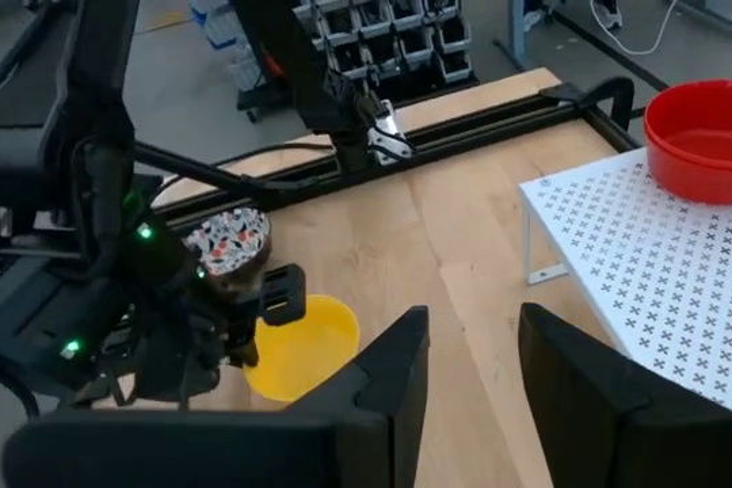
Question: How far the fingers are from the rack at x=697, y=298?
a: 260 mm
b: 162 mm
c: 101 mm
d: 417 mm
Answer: a

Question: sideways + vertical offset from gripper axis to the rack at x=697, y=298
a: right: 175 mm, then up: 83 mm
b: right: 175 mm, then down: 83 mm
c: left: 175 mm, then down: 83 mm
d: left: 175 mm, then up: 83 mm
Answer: b

